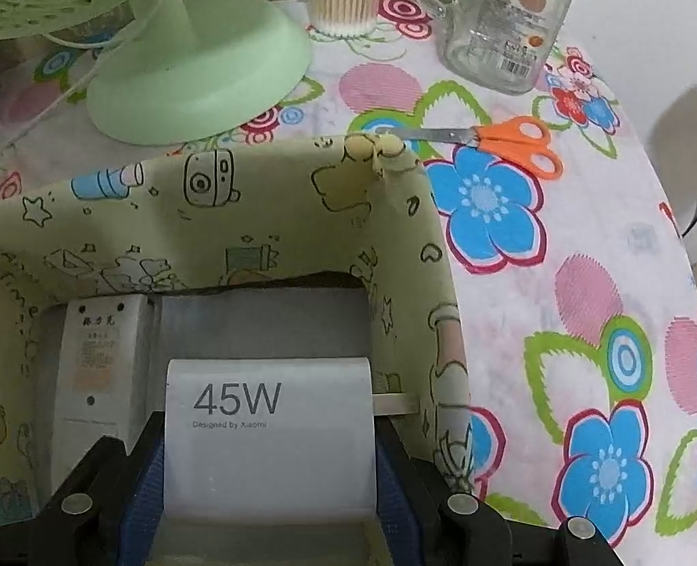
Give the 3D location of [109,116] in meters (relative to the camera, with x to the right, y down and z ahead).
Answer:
(-0.162, -0.122, 0.243)

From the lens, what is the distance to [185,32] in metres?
0.23

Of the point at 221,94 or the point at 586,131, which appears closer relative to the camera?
the point at 221,94

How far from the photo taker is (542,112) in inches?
10.76

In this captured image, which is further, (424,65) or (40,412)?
(424,65)

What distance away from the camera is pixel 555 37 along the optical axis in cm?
22.2

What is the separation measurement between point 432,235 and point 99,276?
13.6cm

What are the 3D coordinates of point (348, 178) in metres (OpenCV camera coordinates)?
(0.001, -0.033, 0.129)

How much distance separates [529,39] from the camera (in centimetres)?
22.2

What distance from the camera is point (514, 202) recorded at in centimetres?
23.9

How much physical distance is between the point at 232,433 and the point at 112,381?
0.10 meters

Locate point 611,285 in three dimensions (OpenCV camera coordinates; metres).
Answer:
(0.166, -0.002, 0.224)

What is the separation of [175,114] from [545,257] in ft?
0.80

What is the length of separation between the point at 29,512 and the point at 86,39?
0.40m

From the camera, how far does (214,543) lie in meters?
0.15

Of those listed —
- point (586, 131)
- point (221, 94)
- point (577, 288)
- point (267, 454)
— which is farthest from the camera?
point (586, 131)

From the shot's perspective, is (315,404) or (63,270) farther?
(63,270)

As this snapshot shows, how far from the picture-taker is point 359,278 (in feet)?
0.66

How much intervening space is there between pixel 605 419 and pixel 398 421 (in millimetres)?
153

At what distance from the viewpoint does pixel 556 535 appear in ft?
0.23

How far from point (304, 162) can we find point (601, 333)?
0.642 ft

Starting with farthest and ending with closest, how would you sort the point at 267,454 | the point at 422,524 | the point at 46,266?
the point at 46,266 > the point at 267,454 > the point at 422,524

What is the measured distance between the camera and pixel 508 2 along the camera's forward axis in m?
0.20
